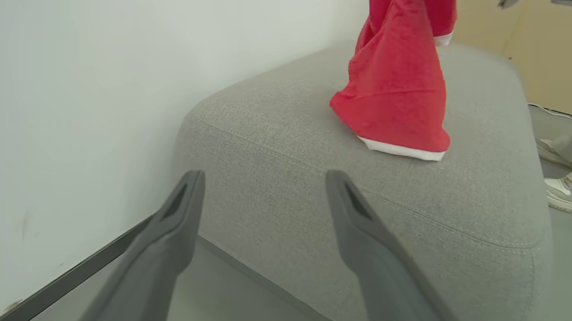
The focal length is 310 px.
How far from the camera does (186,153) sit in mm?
487

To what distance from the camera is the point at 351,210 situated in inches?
3.48

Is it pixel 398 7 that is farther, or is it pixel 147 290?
pixel 398 7

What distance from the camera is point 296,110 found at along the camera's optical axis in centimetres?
46.9

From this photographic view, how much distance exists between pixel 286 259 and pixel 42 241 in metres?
0.404

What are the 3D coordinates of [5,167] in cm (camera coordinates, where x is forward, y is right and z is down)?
(38.3, -38.1, 1.0)

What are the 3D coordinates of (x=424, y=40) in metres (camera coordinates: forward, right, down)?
(0.334, 0.151, -0.132)

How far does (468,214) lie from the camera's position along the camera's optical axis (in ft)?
1.096

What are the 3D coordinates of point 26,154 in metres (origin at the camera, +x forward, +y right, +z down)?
(0.399, -0.364, -0.008)

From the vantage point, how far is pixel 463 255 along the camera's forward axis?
1.059 feet

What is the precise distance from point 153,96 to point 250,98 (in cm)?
19.1

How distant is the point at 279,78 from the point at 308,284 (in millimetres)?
367

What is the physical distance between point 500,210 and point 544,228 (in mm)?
59

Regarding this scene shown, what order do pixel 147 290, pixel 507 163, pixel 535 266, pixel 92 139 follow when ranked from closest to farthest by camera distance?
pixel 147 290 < pixel 535 266 < pixel 507 163 < pixel 92 139

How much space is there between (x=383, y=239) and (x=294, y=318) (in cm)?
56.1

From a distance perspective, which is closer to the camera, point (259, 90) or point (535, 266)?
point (535, 266)

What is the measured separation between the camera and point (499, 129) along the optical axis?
18.94 inches

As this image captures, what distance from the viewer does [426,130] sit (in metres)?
0.366

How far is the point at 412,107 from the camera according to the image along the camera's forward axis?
0.360 metres

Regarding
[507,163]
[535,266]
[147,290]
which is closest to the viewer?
[147,290]

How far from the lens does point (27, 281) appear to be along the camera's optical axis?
47.2 centimetres
